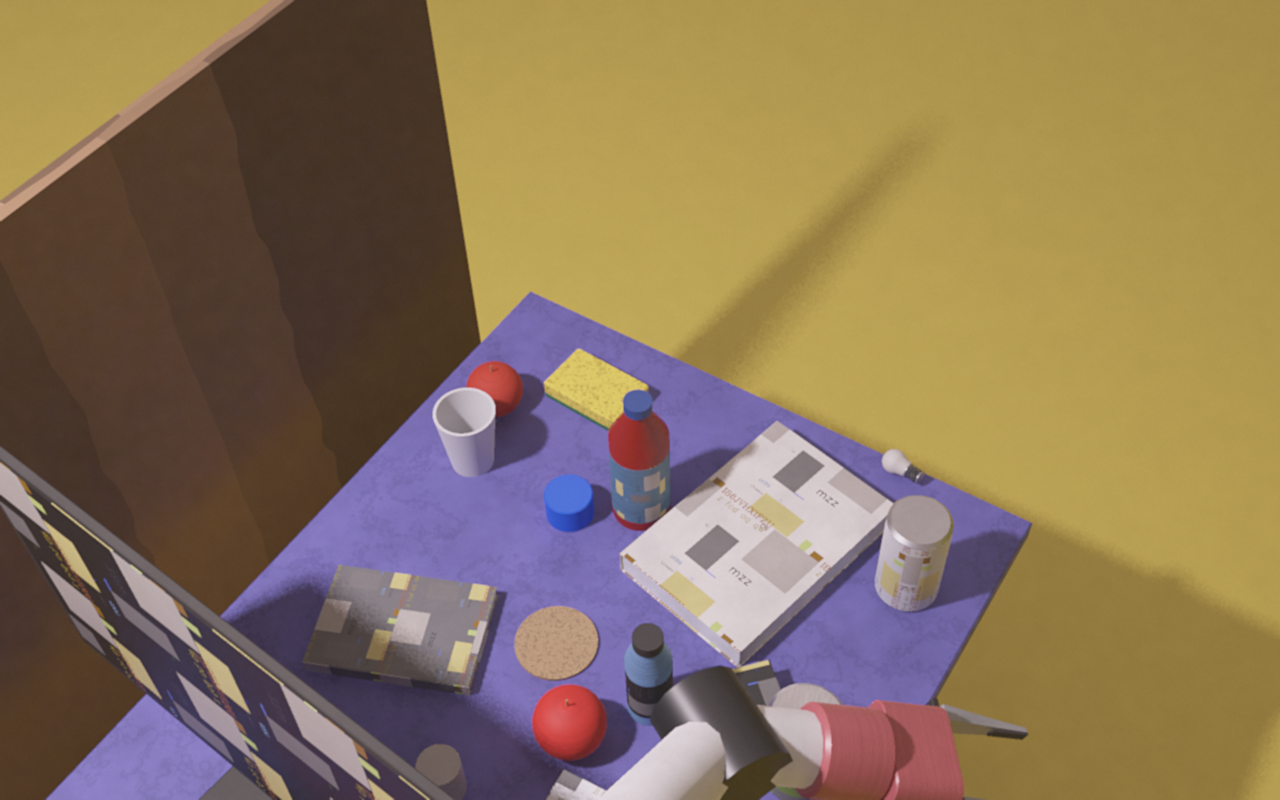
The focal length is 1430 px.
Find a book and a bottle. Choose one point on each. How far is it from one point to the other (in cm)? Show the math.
Book: at (402, 629), depth ≈ 146.9 cm
Bottle: at (639, 463), depth ≈ 146.9 cm
Difference across the image ≈ 29.7 cm
Depth difference = 146.9 − 146.9 = 0.0 cm
Distance = √(difference across the image² + depth difference²) = √(29.7² + 0.0²) = 29.7 cm
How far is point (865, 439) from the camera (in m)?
2.403
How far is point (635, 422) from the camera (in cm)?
144.8
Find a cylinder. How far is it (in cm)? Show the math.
Position in the image: (443, 769)
Edges: (424, 750), (466, 783)
Span in pixels = √((466 − 424)² + (783 − 750)²) = 53 px
Real span ≈ 5.1 cm
Depth = focal length × real span ÷ span in pixels = 1430 × 5.1 ÷ 53 = 137.6 cm
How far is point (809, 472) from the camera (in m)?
1.568
